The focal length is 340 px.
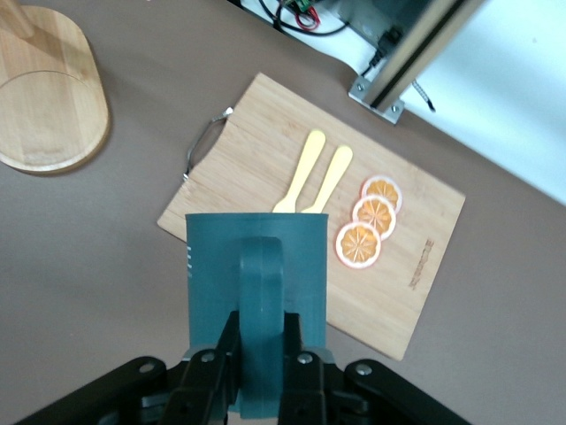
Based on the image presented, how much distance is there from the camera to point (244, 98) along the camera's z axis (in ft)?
1.45

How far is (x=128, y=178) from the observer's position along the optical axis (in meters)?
0.41

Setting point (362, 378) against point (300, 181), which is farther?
point (300, 181)

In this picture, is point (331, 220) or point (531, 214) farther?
point (531, 214)

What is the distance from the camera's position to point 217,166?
41.4 centimetres

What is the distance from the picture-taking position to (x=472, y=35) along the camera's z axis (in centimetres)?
57.5

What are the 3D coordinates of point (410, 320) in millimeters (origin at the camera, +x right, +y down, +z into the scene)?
(154, 129, 420)

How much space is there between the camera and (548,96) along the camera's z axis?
0.58 metres

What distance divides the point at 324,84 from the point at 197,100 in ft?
0.58

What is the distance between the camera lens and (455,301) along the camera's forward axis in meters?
0.45

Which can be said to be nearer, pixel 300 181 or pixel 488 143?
pixel 300 181

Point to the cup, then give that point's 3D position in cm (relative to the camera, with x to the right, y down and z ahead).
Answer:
(256, 266), at (-1.1, 1.9, 13.4)

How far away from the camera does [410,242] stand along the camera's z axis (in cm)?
44.1

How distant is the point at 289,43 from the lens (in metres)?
0.49

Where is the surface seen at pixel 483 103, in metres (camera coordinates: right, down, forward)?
(0.318, -0.182, 0.548)

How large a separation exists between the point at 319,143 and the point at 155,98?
0.22 meters

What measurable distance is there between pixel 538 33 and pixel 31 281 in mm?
857

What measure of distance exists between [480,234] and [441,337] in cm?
15.7
